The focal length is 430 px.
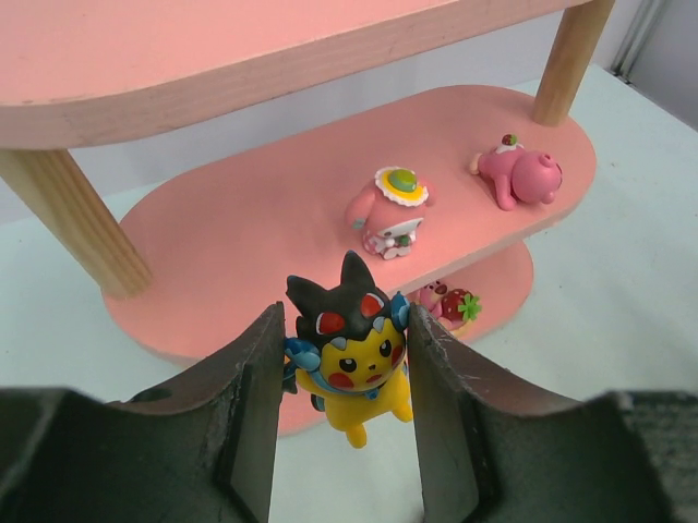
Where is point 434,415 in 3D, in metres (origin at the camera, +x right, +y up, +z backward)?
(0.019, -0.034, -0.096)

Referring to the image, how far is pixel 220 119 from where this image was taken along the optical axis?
1.943ft

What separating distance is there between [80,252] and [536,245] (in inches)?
19.06

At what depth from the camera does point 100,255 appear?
239 mm

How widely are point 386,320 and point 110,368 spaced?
41.6 cm

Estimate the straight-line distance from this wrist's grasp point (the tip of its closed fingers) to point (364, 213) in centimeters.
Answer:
11.4

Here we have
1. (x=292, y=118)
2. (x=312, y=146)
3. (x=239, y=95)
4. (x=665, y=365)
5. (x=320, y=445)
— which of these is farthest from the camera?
(x=292, y=118)

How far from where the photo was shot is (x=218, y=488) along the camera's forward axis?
6.9 cm

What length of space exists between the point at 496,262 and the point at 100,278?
0.389 m

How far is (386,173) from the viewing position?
0.253 meters

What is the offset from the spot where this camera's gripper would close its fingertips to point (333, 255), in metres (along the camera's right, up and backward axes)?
(-0.011, 0.024, -0.139)

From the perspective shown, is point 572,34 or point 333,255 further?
point 572,34

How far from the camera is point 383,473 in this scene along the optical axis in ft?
1.246

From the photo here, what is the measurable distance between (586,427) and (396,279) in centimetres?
23.6

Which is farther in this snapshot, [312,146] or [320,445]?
[320,445]

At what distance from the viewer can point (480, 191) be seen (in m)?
0.321

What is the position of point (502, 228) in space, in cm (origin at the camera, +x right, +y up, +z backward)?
(10.5, 2.6, -29.8)

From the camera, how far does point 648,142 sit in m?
0.647

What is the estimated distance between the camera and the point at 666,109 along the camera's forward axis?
2.496 ft

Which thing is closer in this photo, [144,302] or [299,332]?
[299,332]

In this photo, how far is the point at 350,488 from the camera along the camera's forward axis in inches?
14.70

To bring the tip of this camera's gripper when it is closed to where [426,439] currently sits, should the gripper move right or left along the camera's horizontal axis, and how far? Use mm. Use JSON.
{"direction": "right", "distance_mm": 21}

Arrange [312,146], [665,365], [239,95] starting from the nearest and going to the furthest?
1. [239,95]
2. [312,146]
3. [665,365]

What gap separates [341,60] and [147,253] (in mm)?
215

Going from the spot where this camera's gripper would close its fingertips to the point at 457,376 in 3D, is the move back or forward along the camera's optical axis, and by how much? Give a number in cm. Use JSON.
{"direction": "back", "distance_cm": 6.5}

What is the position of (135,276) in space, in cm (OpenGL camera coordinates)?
(-13.6, -0.7, -26.5)

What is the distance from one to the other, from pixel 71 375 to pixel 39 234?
23.6cm
